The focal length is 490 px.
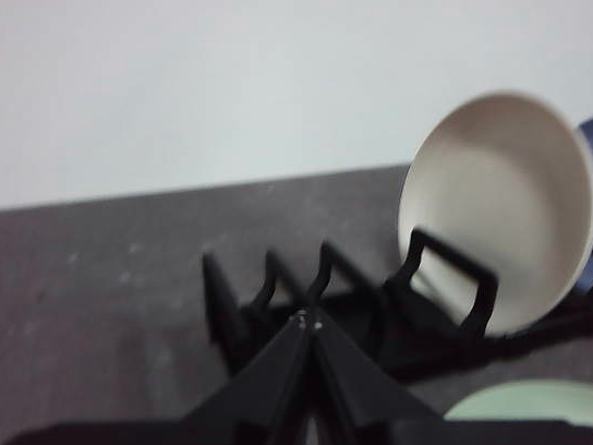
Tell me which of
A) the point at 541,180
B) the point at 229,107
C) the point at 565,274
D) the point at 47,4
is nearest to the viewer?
the point at 565,274

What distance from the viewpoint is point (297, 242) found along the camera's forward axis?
0.597m

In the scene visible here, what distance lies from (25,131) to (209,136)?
24.7 cm

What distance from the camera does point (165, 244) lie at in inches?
23.17

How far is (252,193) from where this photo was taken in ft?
2.498

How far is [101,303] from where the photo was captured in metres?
0.468

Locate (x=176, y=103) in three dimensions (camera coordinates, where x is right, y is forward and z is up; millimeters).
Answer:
(-177, 736, 176)

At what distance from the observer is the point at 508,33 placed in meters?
0.891

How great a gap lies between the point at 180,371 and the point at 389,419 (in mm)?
329

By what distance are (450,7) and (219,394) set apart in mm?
885

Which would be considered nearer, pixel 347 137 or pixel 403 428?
pixel 403 428

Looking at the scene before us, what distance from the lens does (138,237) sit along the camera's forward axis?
1.996ft

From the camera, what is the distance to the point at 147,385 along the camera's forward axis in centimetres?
36.4

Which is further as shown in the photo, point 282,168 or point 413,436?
point 282,168

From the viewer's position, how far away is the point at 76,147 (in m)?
0.711

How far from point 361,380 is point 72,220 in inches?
25.33

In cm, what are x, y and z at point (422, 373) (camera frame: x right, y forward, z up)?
(9.3, 36.5, -11.2)

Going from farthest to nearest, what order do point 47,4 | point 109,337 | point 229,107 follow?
point 229,107, point 47,4, point 109,337

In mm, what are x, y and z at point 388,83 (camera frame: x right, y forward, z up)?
(157, 845, 238)

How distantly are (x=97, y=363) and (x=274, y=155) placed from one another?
500 mm

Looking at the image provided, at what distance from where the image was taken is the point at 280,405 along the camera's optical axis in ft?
0.275

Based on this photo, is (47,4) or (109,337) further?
(47,4)

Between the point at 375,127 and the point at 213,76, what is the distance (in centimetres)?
29.5
